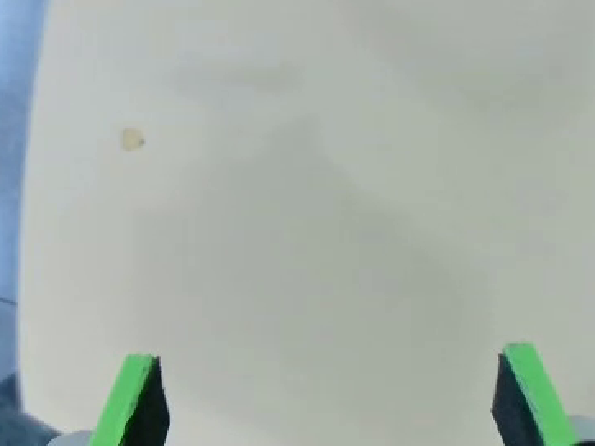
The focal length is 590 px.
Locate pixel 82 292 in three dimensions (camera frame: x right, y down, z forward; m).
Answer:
(-0.165, 0.054, 0.435)

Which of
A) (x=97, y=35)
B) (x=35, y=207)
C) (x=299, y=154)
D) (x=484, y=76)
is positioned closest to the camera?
(x=484, y=76)

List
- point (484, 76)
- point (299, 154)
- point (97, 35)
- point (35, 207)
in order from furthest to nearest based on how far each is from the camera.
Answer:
point (35, 207)
point (97, 35)
point (299, 154)
point (484, 76)

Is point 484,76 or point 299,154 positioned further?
point 299,154

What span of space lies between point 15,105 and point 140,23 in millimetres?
1398

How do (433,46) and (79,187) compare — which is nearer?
(433,46)

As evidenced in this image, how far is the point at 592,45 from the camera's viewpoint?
29.4 cm

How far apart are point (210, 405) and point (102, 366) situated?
9.6 cm

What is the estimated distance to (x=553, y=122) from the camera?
308 mm

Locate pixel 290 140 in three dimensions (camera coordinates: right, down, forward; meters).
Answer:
(-0.004, -0.051, 0.362)

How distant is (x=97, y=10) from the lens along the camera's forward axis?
15.72 inches

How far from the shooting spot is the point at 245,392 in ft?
1.30

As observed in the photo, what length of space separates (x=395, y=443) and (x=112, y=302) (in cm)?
22.5

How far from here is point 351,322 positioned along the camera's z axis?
14.34 inches

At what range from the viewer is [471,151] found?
32.6 cm

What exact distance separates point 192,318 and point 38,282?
0.15 meters

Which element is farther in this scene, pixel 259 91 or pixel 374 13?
pixel 259 91

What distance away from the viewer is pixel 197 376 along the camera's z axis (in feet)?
1.34

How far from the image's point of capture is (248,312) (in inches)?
15.27

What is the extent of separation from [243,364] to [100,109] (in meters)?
0.21

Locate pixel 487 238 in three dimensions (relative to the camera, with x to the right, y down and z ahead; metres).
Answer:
(0.109, 0.009, 0.329)

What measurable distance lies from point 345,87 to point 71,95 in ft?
0.69

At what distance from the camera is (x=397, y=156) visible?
1.119ft
